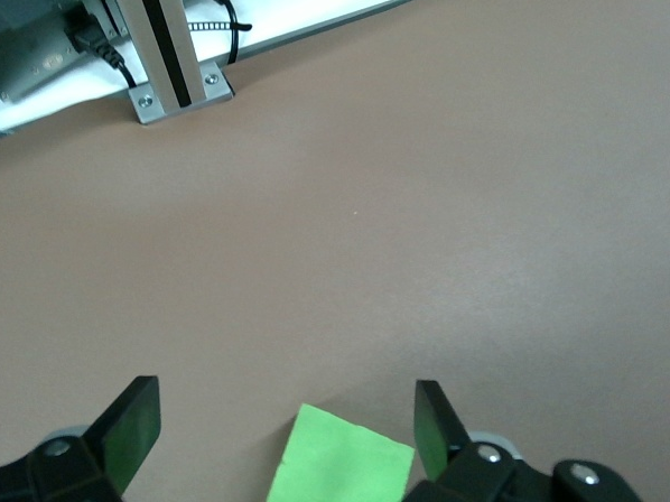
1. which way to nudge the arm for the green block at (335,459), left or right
right
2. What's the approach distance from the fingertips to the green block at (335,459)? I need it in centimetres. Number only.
4
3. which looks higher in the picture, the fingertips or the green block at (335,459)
the fingertips
